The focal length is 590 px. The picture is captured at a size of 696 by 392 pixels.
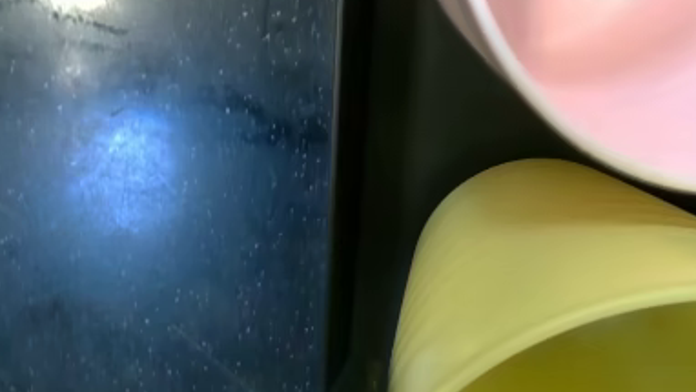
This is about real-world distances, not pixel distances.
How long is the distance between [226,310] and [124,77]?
0.220 feet

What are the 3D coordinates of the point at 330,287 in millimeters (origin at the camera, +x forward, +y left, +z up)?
(163, 5, -25)

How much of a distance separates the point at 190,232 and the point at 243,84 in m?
0.042

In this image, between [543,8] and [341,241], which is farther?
[341,241]

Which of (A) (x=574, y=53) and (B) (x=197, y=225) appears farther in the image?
(B) (x=197, y=225)

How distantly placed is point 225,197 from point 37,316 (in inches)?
2.48

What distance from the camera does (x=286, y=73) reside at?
0.148 meters

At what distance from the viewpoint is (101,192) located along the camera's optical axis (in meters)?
0.155

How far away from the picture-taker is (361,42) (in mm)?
148

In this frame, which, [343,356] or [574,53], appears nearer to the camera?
[574,53]

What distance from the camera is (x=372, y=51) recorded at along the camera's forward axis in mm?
148

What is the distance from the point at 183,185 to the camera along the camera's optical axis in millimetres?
155

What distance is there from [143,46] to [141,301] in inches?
2.70

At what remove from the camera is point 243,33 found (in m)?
0.145

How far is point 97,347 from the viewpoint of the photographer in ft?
0.547

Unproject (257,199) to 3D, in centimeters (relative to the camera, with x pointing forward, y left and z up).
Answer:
(15.7, 2.4, -0.1)

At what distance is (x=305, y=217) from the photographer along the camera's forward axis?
6.25 inches

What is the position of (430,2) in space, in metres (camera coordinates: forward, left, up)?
(0.146, -0.020, 0.047)

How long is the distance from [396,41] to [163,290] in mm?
91

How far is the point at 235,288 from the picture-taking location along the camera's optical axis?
0.163 meters

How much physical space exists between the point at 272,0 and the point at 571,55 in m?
0.070
